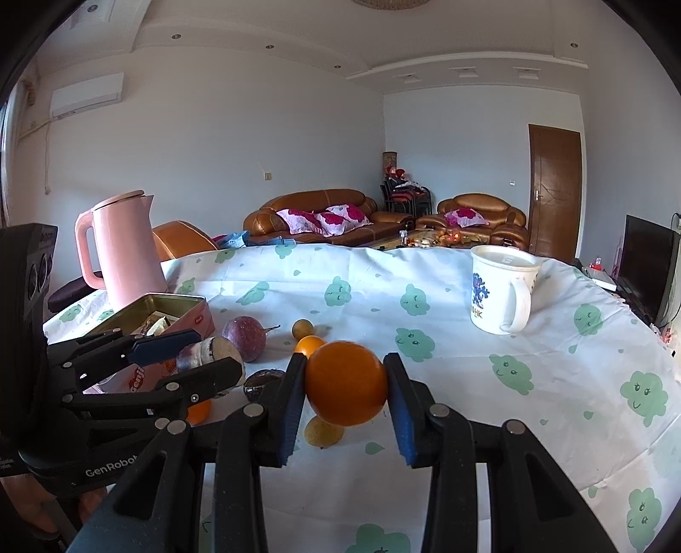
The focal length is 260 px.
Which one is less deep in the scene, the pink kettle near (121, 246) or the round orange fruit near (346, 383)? round orange fruit
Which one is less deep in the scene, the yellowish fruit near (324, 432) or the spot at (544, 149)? yellowish fruit near (324, 432)
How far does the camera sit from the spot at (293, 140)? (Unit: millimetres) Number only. 2873
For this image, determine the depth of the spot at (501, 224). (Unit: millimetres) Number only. 2928
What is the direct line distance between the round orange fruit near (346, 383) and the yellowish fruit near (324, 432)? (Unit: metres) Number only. 0.092
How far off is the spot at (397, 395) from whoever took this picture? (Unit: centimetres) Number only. 9.1
